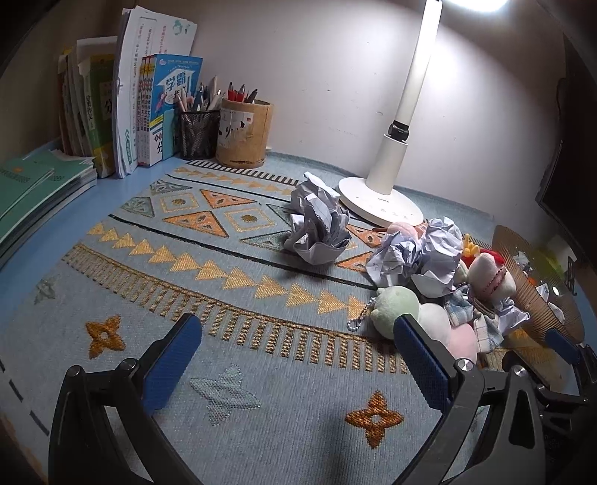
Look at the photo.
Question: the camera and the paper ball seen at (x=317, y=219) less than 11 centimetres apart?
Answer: no

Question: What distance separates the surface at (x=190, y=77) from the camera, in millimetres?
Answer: 322 millimetres

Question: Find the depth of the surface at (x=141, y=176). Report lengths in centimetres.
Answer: 30.8 centimetres

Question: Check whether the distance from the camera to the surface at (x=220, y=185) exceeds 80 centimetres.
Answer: no

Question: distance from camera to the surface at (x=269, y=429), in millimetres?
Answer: 104 millimetres

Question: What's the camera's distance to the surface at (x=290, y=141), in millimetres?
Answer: 428 millimetres

